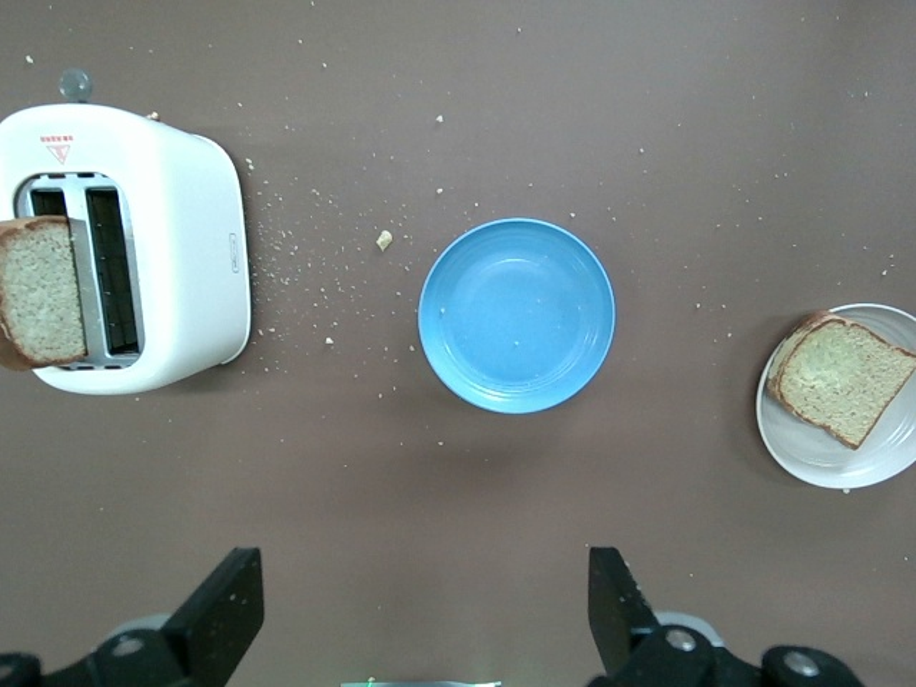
[request] Taking the blue plate located at (517,299) as the starting point, is the toaster up or down in the frame?
[reply] Up.
[request] Is the blue plate located at (517,299) narrow enough for a 0.1 m grip? (Y/N)
[reply] N.
[request] To be horizontally centred in the wrist-camera photo, does the toaster need to move right or left?
[reply] Right.
